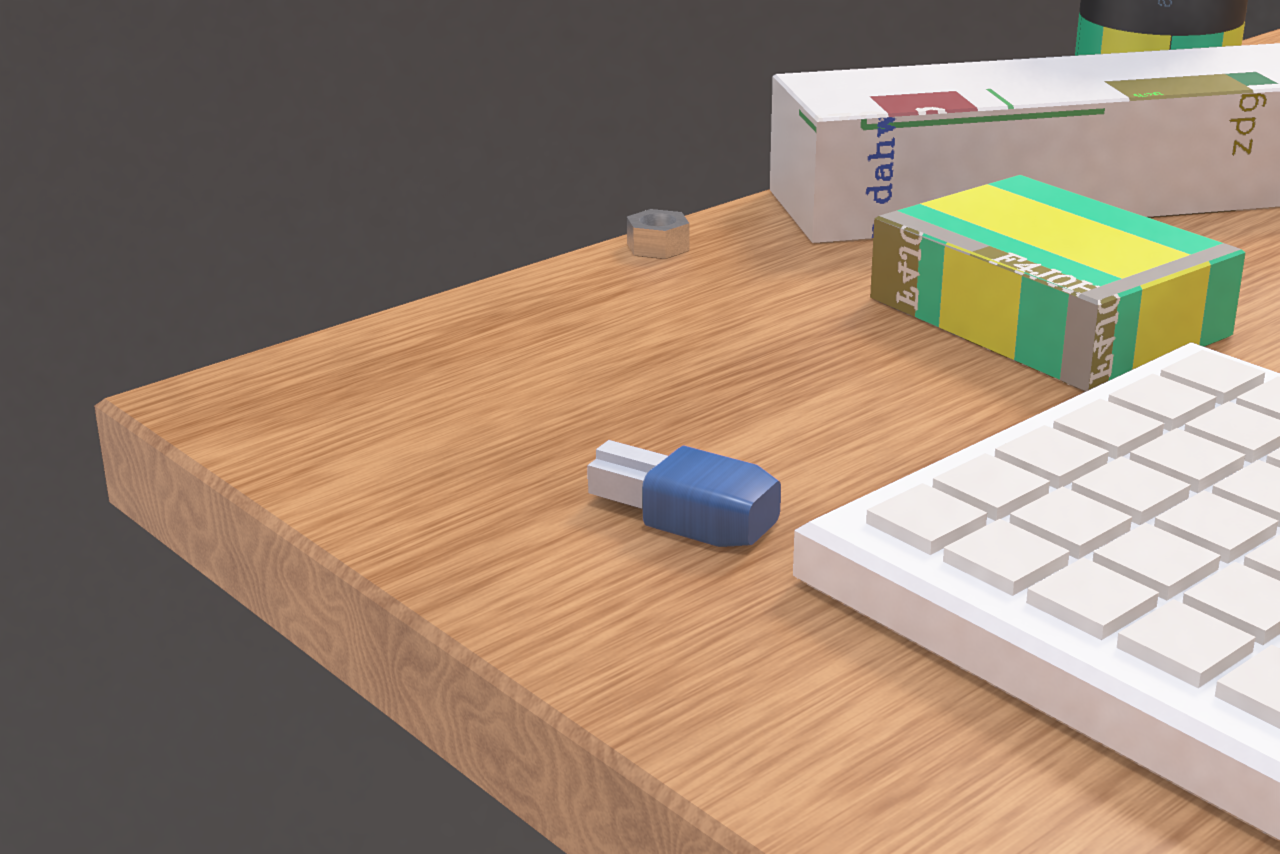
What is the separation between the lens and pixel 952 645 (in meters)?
0.323

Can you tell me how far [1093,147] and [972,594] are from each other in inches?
9.35

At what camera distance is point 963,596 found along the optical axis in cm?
32.1

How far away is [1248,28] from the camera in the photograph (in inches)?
136.23

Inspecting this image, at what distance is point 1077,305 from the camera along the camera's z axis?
0.422m

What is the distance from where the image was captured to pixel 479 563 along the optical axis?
360mm

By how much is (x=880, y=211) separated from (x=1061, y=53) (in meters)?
0.750

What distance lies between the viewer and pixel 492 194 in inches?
36.37

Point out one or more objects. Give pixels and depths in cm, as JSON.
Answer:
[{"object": "nut", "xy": [658, 233], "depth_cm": 50.4}]

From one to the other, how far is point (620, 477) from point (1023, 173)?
203mm

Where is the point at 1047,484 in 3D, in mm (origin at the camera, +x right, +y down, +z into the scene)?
(79, 11, 353)

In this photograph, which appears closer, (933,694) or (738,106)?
(933,694)

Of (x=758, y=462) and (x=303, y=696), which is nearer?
(x=758, y=462)

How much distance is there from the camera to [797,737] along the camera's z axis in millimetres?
308

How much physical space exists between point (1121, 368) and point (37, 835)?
63.0 centimetres

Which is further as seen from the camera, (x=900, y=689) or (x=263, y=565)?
(x=263, y=565)

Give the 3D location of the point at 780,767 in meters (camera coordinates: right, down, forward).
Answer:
(0.023, 0.056, 0.300)

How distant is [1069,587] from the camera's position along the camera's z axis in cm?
31.8
